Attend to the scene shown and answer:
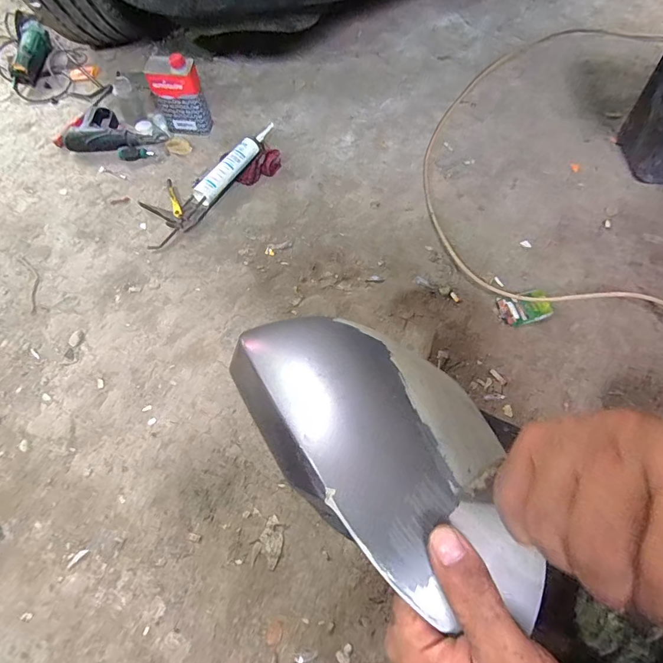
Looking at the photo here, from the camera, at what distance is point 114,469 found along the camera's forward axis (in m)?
0.738

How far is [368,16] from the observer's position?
1288mm

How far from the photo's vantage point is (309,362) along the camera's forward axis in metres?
0.296

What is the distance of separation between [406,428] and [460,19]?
5.092ft

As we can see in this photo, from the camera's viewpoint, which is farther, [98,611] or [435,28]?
[435,28]

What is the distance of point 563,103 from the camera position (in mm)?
1113

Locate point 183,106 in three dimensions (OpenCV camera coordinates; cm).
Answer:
(-37.5, -57.2, 102.3)

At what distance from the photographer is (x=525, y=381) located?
78.5cm

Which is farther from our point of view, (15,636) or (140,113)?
(140,113)

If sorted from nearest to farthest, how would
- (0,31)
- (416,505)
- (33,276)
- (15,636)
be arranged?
(416,505)
(15,636)
(33,276)
(0,31)

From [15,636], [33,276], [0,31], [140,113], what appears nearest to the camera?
[15,636]

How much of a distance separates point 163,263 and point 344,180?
489mm

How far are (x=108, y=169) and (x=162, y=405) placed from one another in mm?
652

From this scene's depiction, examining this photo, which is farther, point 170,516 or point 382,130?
point 382,130

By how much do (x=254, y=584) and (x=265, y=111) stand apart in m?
1.124

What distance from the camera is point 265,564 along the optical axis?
66.6 cm

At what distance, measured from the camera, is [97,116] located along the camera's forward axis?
1070mm

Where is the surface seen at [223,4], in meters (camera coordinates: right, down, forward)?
(-0.248, -0.749, 0.922)

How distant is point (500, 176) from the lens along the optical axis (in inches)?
40.02

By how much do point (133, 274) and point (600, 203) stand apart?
1.114 meters

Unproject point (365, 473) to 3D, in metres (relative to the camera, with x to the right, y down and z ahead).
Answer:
(0.020, 0.082, 0.230)

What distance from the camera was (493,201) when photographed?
0.986m

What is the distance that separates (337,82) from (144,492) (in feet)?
3.867
